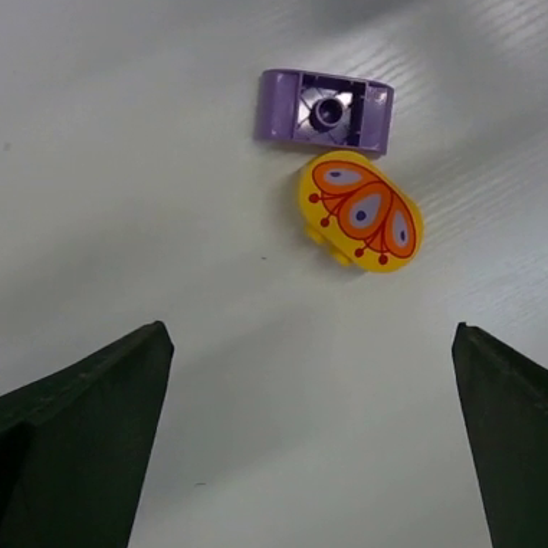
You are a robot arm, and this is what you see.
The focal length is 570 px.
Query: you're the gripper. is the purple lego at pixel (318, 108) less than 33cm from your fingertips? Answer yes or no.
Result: Yes
